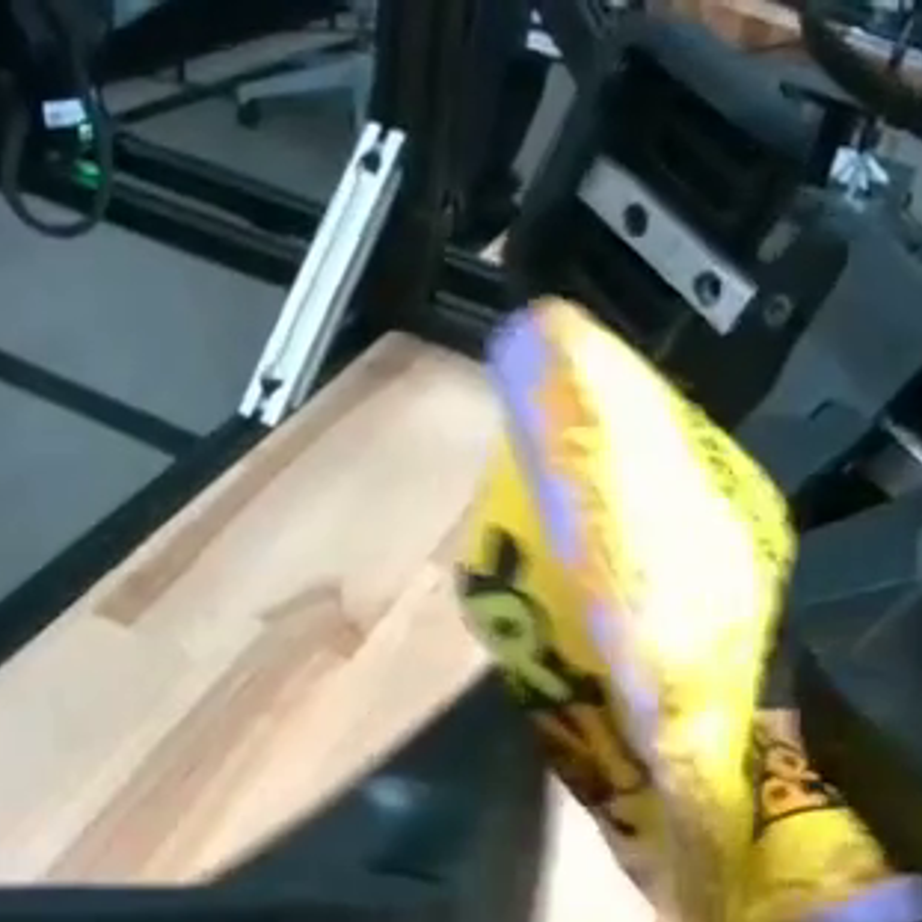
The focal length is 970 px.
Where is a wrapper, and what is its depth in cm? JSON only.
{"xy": [632, 538], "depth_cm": 8.2}
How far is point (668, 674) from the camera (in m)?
0.080
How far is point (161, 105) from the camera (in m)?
2.593
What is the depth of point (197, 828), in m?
0.291
